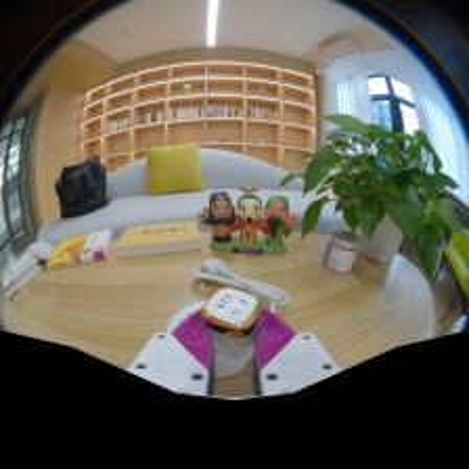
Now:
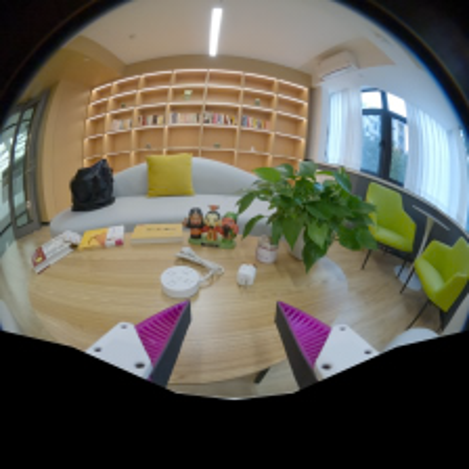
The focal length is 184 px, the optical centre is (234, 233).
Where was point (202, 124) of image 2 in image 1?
[205, 118]
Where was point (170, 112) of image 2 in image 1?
[170, 108]
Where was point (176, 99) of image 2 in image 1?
[175, 94]
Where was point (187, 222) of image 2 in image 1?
[207, 216]
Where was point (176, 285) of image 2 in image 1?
hidden
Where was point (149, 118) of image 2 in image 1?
[148, 116]
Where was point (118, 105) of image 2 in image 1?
[113, 106]
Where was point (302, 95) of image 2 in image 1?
[307, 83]
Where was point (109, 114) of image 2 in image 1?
[105, 115]
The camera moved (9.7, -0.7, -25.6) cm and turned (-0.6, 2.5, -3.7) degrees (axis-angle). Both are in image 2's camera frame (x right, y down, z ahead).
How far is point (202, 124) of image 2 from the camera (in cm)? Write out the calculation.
In image 1: (205, 118)
Lens distortion: too large to triangulate
Depth by eye ≈ 236.3 cm
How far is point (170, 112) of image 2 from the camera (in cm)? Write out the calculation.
In image 1: (170, 108)
Lens distortion: too large to triangulate
Depth by eye ≈ 223.0 cm
